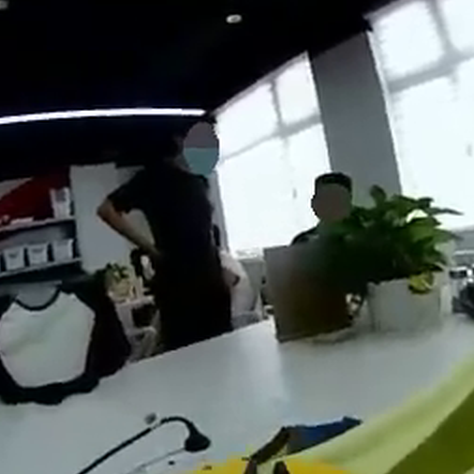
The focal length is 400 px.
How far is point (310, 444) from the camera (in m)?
0.471
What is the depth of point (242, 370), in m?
0.868
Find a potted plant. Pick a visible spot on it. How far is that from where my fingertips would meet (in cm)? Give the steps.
Where the fingertips would meet: at (262, 438), depth ≈ 12.4 cm
Potted plant: at (383, 251), depth ≈ 94.8 cm
Forward = object depth - fingertip depth = 94.8 - 12.4 = 82.4 cm
Right of the fingertips ≈ 28.2 cm
Down from the fingertips ≈ -13.5 cm
Total distance = √(forward² + right² + down²) = √(82.4² + 28.2² + (-13.5)²) = 88.1 cm
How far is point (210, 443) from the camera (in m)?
0.535
